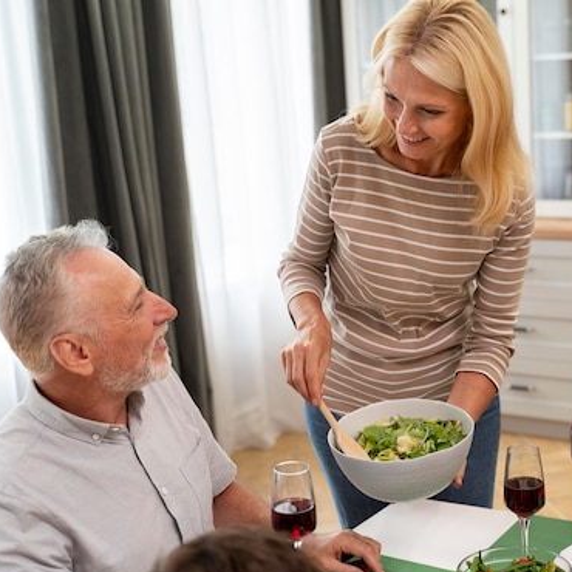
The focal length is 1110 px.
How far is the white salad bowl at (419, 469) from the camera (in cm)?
180.4
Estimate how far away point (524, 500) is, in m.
1.747
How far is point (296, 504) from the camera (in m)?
1.729
